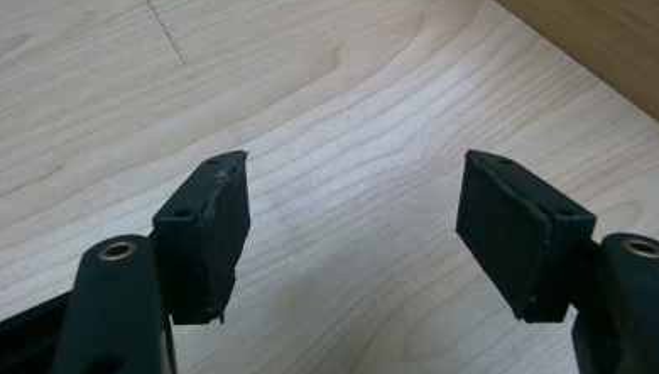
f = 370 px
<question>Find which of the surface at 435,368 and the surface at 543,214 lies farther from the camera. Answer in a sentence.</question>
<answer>Of the surface at 435,368 and the surface at 543,214, the one sitting further away is the surface at 435,368.</answer>
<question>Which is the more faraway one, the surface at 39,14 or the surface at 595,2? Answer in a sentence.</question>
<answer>Of the surface at 39,14 and the surface at 595,2, the more distant from the viewpoint is the surface at 39,14.</answer>
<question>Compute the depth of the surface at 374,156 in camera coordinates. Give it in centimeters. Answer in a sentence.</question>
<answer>In this image, the depth of the surface at 374,156 is roughly 14.7cm.</answer>
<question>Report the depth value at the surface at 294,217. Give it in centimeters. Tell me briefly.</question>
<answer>The surface at 294,217 sits 13.5cm from the camera.</answer>
